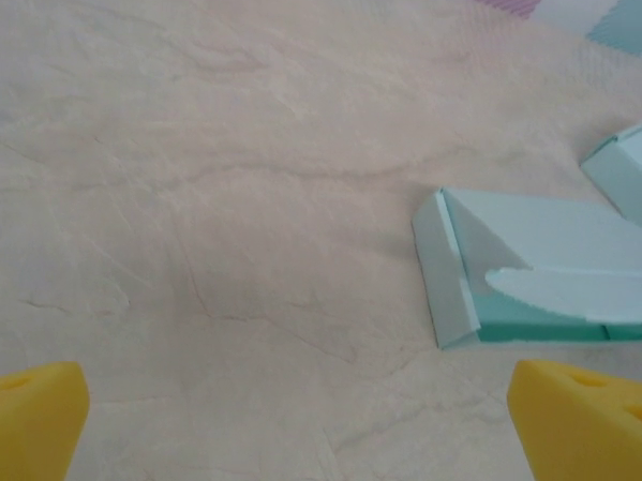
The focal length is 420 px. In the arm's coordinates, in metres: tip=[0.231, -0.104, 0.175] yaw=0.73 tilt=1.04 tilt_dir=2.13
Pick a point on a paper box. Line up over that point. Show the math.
Paper box: at (525, 269)
Spot straight below the gripper: (216, 445)
Error right in the image ≈ 0.140 m
Error up in the image ≈ 0.074 m
Image right, in the arm's axes = (cos(yaw), sin(yaw)) = (cos(0.73), sin(0.73)) = (0.745, 0.667)
Image up, in the arm's axes = (-sin(yaw), cos(yaw)) = (-0.667, 0.745)
Move = error right * image right + error up * image up = 0.140 * (0.745, 0.667) + 0.074 * (-0.667, 0.745) = (0.055, 0.149) m
New position = tip + move = (0.231, -0.104) + (0.055, 0.149) = (0.286, 0.045) m
Distance to move = sqrt(0.055^2 + 0.149^2) = 0.159 m
Lined up to begin with (within 0.02 m)? 0.159 >= 0.02, so no
